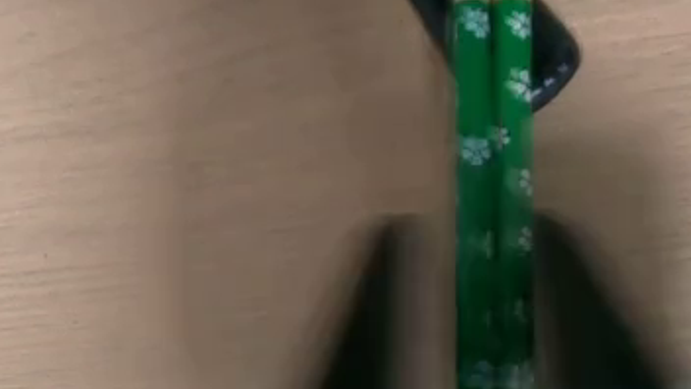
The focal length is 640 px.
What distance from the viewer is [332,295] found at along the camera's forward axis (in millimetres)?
141

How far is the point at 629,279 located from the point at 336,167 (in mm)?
67

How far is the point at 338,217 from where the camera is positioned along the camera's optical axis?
0.14 m

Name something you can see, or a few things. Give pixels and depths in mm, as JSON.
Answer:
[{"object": "chopsticks", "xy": [487, 95], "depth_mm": 108}]

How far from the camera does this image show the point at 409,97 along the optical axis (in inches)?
5.49

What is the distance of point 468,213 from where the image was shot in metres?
0.11

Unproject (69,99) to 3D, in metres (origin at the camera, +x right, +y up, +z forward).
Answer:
(-0.062, 0.021, 0.156)

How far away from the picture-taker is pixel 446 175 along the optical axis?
137mm

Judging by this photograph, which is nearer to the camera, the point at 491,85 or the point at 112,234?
the point at 491,85

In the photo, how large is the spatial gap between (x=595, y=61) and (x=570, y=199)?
29 mm

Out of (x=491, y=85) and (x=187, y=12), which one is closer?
(x=491, y=85)

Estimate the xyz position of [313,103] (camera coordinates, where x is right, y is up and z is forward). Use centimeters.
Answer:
(-0.7, 2.0, 14.4)

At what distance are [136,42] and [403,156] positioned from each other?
2.61 inches

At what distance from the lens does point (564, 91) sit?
0.13m

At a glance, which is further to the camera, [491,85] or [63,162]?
[63,162]

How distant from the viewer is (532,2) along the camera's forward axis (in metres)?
0.12

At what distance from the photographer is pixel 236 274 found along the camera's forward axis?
5.73 inches

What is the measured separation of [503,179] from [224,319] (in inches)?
2.88
